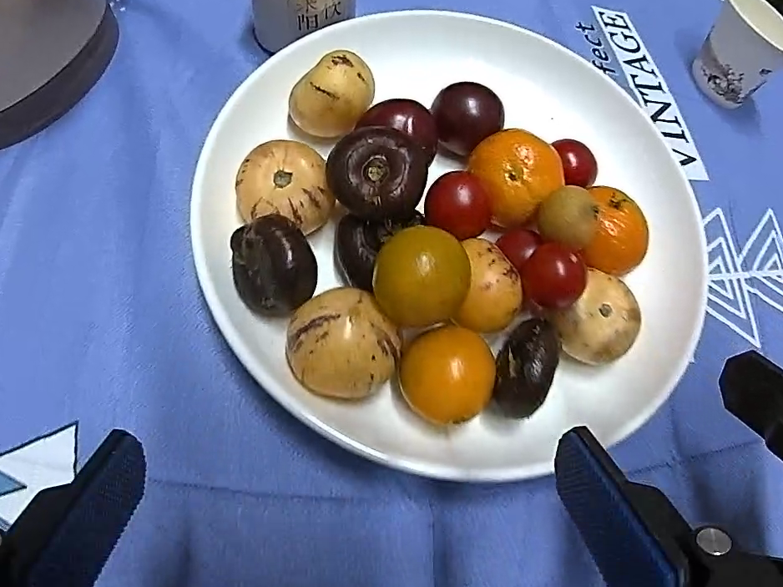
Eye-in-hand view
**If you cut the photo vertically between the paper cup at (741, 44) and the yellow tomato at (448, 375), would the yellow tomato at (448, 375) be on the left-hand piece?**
yes

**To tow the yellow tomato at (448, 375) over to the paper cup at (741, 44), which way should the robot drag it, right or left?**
right

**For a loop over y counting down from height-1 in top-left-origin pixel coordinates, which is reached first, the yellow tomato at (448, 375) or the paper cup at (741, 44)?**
the yellow tomato

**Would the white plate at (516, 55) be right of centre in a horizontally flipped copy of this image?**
no

